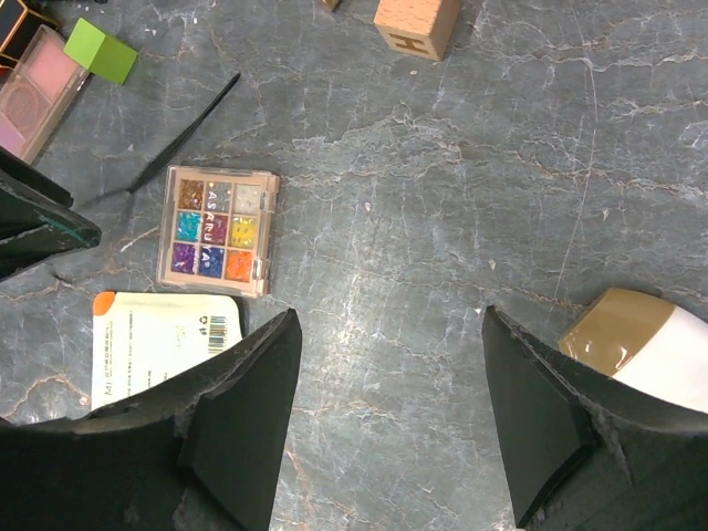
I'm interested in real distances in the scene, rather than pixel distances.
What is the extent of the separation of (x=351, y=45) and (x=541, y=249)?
5.94 inches

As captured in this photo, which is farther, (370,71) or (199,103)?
(199,103)

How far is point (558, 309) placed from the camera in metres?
0.22

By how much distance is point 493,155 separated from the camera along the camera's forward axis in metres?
0.23

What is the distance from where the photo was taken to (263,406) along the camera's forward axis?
0.11 metres

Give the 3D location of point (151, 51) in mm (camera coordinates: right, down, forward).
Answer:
(-128, -136, 315)

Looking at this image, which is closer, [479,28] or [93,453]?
[93,453]

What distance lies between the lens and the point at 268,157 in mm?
282

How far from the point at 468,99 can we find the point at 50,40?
0.28m

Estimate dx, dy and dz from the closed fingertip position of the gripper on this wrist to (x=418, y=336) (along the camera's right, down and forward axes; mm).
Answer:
(22, 20, 98)

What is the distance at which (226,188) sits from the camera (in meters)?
0.29

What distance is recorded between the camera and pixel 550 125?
224 mm

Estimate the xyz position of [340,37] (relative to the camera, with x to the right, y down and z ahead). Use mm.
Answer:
(-7, -127, 266)

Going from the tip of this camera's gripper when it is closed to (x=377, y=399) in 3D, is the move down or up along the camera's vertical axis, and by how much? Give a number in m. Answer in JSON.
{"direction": "down", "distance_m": 0.055}

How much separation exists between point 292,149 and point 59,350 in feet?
0.71

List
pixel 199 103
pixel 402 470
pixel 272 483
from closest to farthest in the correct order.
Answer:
pixel 272 483
pixel 402 470
pixel 199 103

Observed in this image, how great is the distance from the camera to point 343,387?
0.862 feet

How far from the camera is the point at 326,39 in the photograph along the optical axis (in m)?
0.27

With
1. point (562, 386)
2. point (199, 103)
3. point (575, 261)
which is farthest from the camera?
point (199, 103)

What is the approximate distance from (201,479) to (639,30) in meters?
0.25

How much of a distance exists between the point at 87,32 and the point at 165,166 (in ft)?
0.29

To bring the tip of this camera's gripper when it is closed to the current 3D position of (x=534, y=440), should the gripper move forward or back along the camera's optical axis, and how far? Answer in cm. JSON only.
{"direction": "back", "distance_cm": 5.7}

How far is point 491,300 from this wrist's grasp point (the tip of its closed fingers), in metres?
0.10

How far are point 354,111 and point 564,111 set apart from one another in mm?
109

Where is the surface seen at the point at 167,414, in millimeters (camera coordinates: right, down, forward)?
(-27, 22, 73)

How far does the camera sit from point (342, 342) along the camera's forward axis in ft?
0.86
